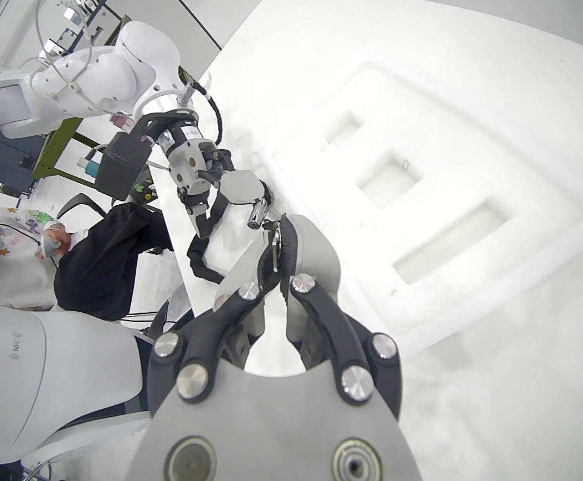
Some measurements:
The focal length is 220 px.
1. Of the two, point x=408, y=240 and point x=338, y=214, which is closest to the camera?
point x=408, y=240
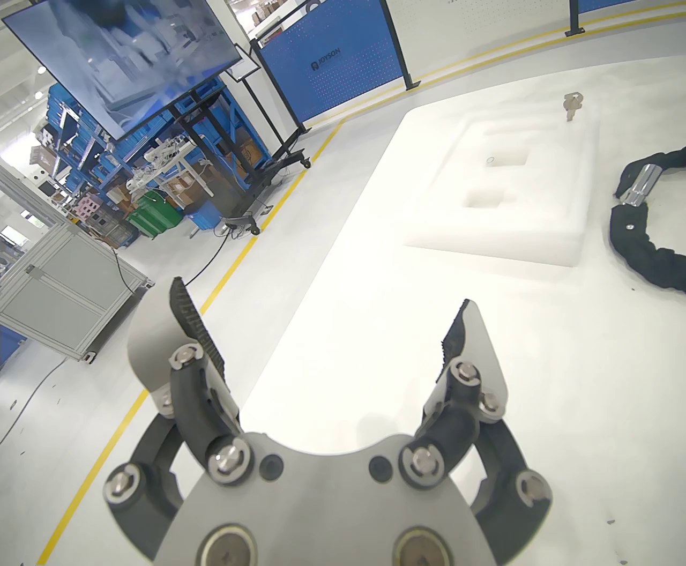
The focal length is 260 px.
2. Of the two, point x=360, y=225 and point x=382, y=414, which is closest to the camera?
point x=382, y=414
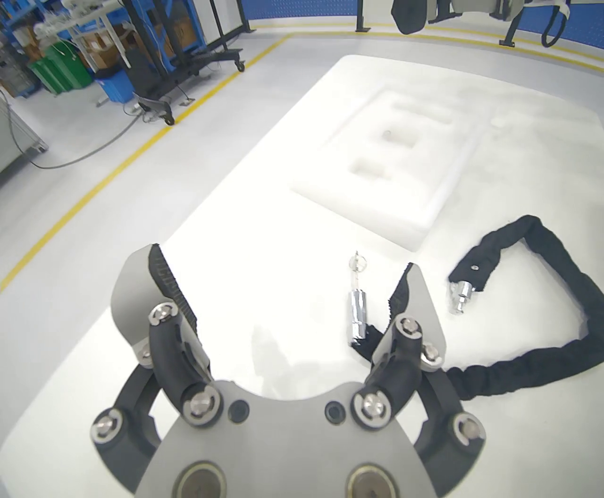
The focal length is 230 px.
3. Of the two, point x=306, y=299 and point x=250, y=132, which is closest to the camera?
point x=306, y=299
